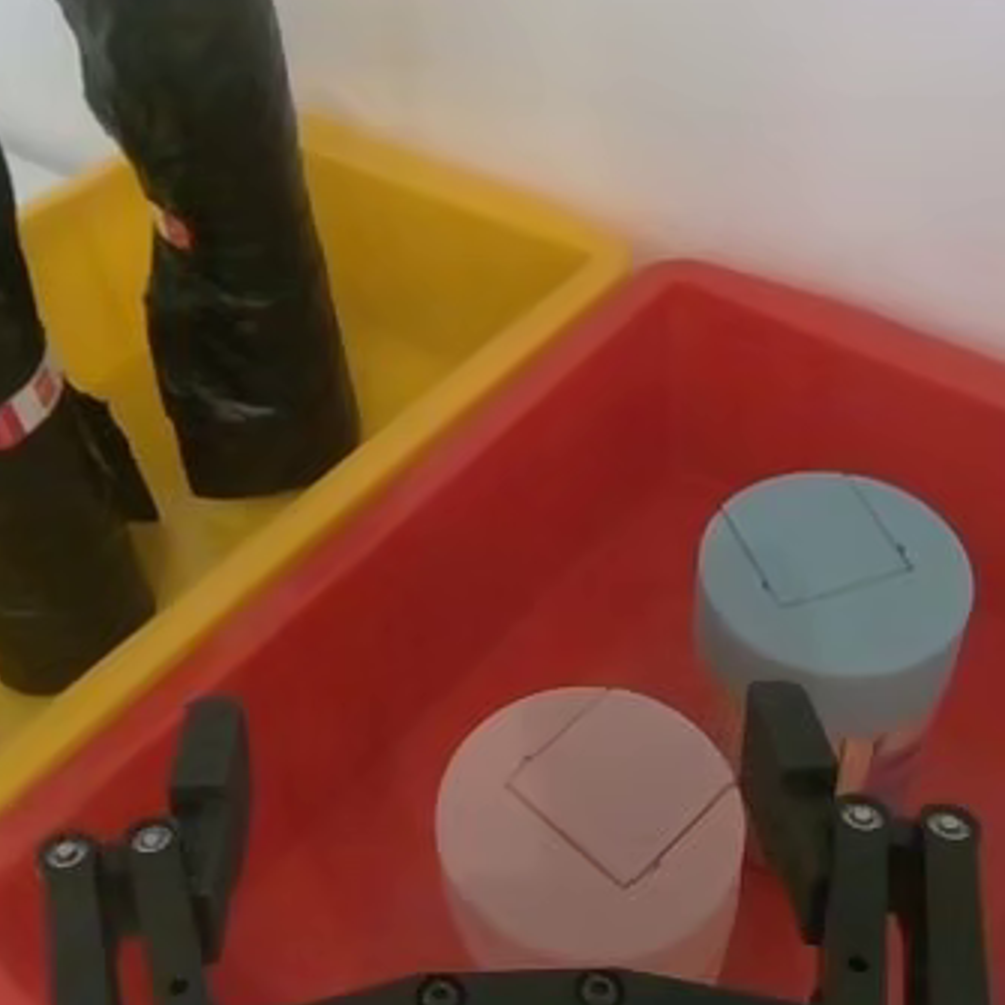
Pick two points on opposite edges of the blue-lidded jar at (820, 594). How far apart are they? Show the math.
True span ~ 4.9 cm
Edge pixels: (702, 540), (956, 657)
Span in pixels = sqrt((956 - 702)**2 + (657 - 540)**2) = 280 px
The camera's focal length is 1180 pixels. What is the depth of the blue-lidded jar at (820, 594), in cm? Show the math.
Distance = focal length * true span / span in pixels = 1180 * 4.9 / 280 = 20.6 cm
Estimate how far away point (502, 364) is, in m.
0.294
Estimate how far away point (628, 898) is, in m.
0.176
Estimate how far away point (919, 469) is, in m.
0.292
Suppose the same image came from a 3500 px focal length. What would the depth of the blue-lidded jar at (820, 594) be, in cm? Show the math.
Distance = focal length * true span / span in pixels = 3500 * 4.9 / 280 = 61.2 cm
